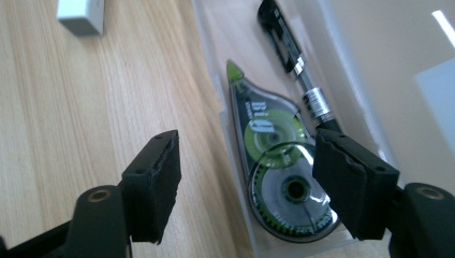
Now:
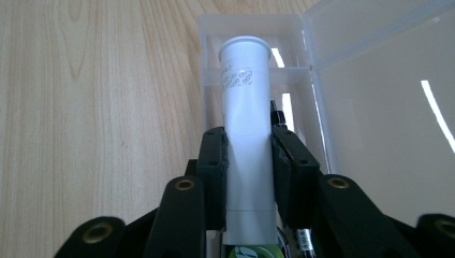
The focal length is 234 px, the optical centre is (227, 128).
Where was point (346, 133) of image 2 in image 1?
[345, 14]
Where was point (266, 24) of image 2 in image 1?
out of view
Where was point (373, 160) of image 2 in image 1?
[379, 33]
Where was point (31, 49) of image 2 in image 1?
out of view
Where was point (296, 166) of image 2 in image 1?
on the gripper
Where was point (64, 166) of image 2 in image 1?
[76, 92]
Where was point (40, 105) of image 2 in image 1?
[42, 46]
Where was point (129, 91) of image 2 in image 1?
[123, 18]
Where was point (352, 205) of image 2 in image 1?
on the gripper
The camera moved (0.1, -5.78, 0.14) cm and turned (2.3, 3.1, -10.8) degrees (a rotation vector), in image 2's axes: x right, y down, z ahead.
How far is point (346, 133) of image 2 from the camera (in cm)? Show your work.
Same point in image 1: (345, 14)
Lens distortion: small
Without the rotation = (345, 14) rotated by (-2.3, -3.1, 10.8) degrees = (345, 50)
Shift in y = 50 - 133 = -83 px
Pixels from centre = 50 - 128 = -78 px
Depth = (focal length * move down - pixels from centre * move ahead) / shift = (234 * (-5.78) - (-78) * 0.14) / (-83) = (-1352.52 - (-10.92)) / (-83) = -1341.6 / (-83) = 16.2 cm
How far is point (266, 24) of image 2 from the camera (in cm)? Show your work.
Same point in image 1: out of view, so can't triangulate
Depth by eye ~ 17.4 cm
